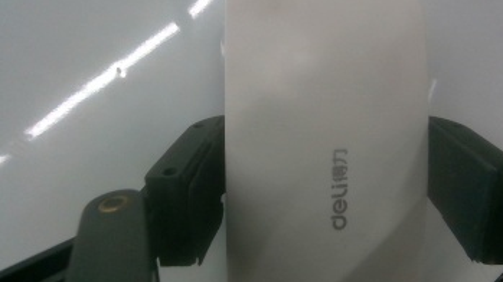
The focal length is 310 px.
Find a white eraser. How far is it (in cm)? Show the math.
Position in the image: (326, 74)
Edges: (226, 123), (427, 123)
Size in the image = 427 - 226 = 201 px
Physical size ≈ 6.1 cm
Depth = focal length · physical size / size in the image = 310 · 6.1 / 201 = 9.4 cm
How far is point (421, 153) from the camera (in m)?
0.096
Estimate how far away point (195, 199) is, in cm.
7.2
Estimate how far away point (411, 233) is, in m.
0.094
